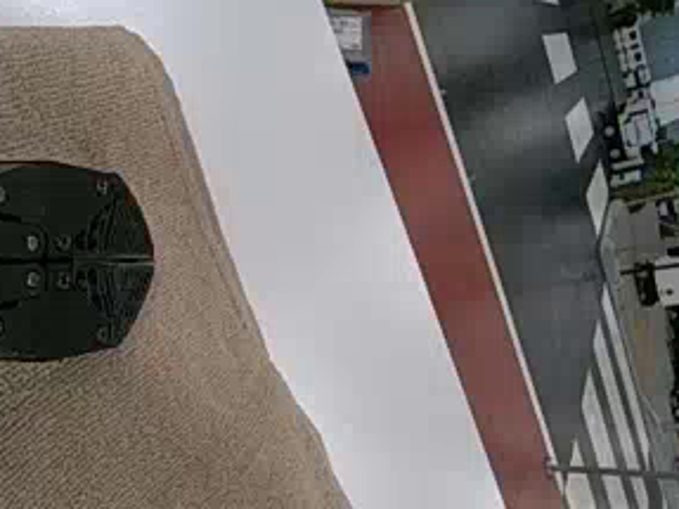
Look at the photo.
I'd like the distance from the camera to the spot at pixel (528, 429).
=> 300.6 cm
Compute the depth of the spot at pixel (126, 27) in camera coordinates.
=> 24.7 cm
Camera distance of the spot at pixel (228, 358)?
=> 25.7 cm
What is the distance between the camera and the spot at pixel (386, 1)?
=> 234.8 cm
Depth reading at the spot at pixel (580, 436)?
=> 390.4 cm
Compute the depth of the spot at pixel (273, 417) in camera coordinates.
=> 27.1 cm
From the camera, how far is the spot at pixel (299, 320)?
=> 31.0 cm
